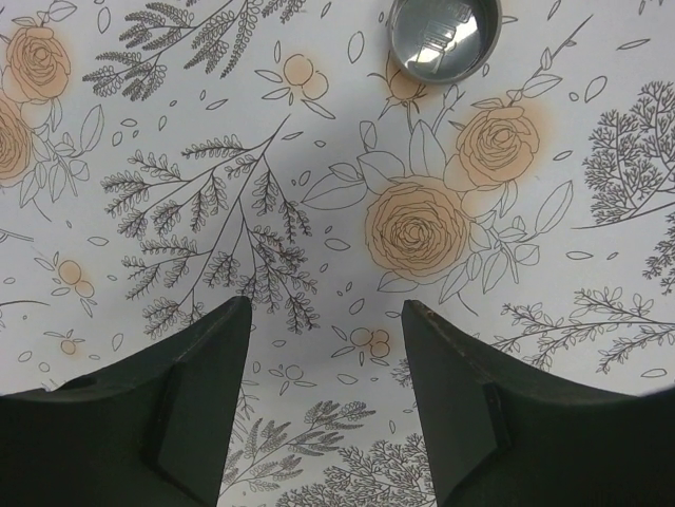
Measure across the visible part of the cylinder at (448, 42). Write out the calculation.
Physical size ≈ 3.1 cm
Opposite edges: (390, 42), (495, 42)
Apparent size = 495 − 390 = 105 px
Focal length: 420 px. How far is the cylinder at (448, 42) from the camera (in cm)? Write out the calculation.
Depth = focal length × physical size / apparent size = 420 × 3.1 / 105 = 12.4 cm
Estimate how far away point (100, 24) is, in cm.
15.1
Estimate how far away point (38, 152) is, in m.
0.173
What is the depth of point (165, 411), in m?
0.075
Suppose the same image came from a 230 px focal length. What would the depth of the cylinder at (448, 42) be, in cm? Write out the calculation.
Depth = focal length × physical size / apparent size = 230 × 3.1 / 105 = 6.8 cm
